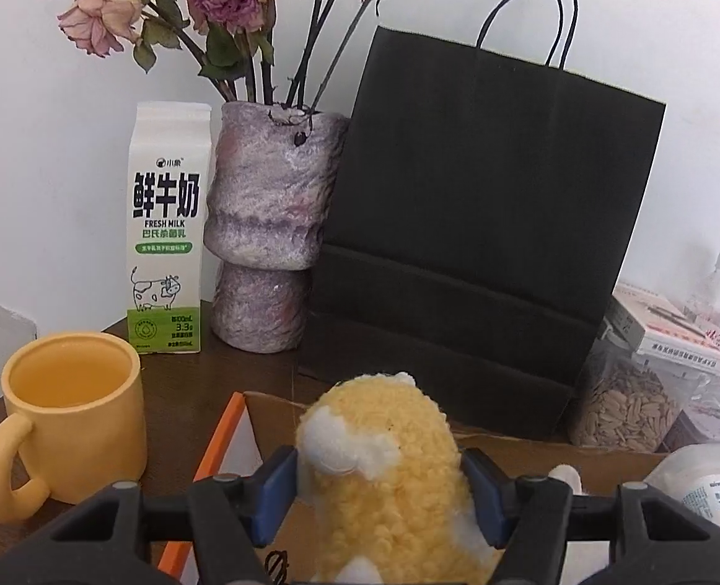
### Find the depth of the yellow mug seen at 74,418. (in centimeters) Reply in plain English.
By my estimate, the yellow mug seen at 74,418 is 21.0 cm from the camera.

### camera to the cardboard box seen at 236,457 distance pls
(in centimeters) Reply in plain English.
The camera sees the cardboard box seen at 236,457 at a depth of 23.9 cm.

### Depth check: is the yellow plush toy seen at 394,475 in front of pixel 352,336 from the camera's point of view? Yes or no?
Yes

### Estimate depth: pixel 582,167. (in centimeters) Reply in plain English.
Along the camera's viewing axis, pixel 582,167 is 33.3 cm out.

### Please identify which of pixel 567,256 and pixel 448,376 is nearest the camera. Reply in plain English.
Of pixel 567,256 and pixel 448,376, the one in front from the camera's view is pixel 567,256.

### What's the distance to pixel 691,209 from the camera position, in centimeters? Reply in plain English.
Pixel 691,209 lies at roughly 40.6 cm from the camera.

